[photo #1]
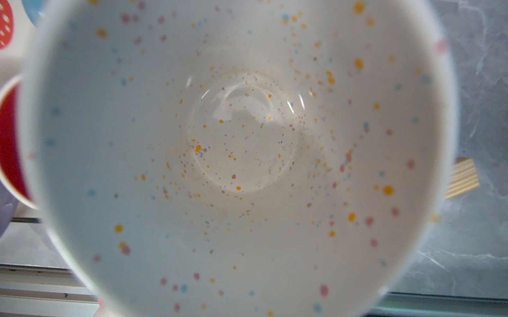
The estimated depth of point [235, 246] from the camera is 80 mm.
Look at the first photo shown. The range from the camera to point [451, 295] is 203 mm.
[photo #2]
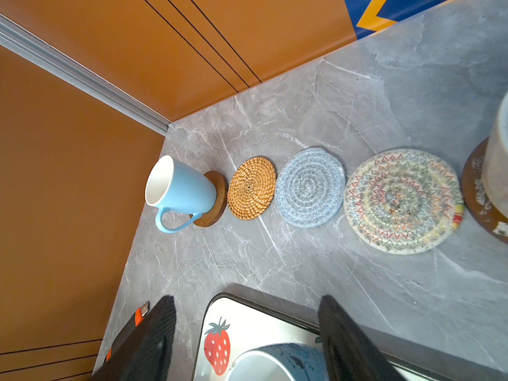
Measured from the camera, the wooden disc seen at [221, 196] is 401 mm away.
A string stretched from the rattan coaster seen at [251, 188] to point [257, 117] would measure 144 mm.
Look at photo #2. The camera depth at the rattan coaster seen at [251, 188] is 365 mm.
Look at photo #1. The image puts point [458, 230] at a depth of 198 mm.
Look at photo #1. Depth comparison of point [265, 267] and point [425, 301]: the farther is point [425, 301].
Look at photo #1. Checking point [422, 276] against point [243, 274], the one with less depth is point [243, 274].
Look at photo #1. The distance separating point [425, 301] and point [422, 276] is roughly 29 mm.
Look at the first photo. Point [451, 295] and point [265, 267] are 285 mm apart.
